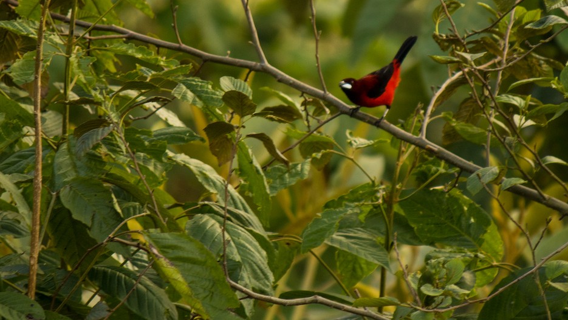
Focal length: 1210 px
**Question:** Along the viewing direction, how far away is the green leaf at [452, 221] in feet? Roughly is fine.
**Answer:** I'd estimate 7 feet.

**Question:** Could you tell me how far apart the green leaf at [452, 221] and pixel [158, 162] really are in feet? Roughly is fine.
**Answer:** Best guess: 2 feet.

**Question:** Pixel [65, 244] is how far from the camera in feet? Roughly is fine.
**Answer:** That's 6 feet.

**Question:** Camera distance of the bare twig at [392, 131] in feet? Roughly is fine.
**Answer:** Its depth is about 7 feet.

